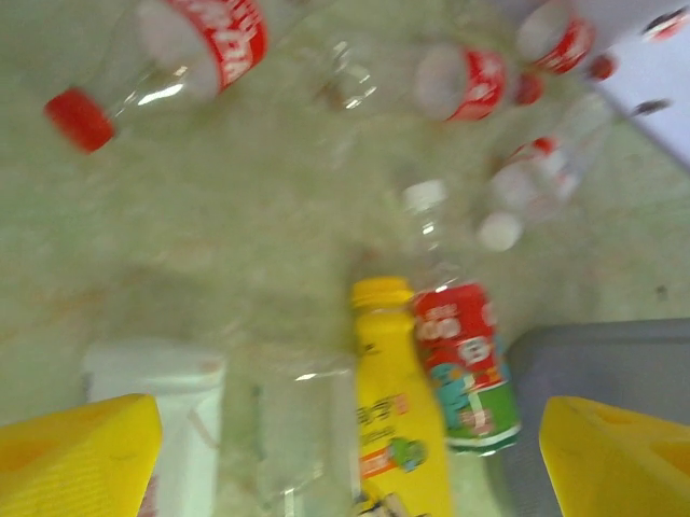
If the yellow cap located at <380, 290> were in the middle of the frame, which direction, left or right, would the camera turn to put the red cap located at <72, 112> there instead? Left
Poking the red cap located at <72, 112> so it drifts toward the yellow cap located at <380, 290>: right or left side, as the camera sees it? Left
